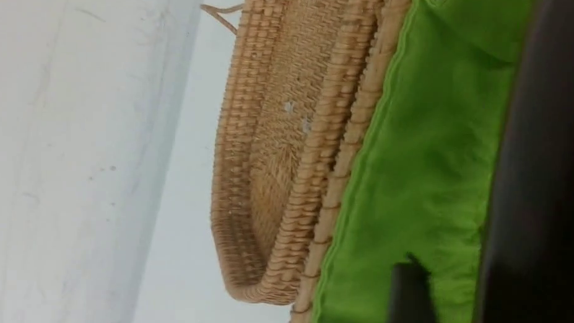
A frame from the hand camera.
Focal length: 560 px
The distance from the camera to the point at (4, 232) is 527 millimetres.
The camera's distance to the point at (246, 116) is greater than its distance to the point at (402, 189) by 164 millimetres.
The distance from the camera to the point at (182, 250) is 528 millimetres.
The image puts the point at (294, 208) at a depth of 250 millimetres.
The point at (38, 217) lies at roughly 546 millimetres from the camera.
The camera is separated from the point at (62, 87) by 514 millimetres.
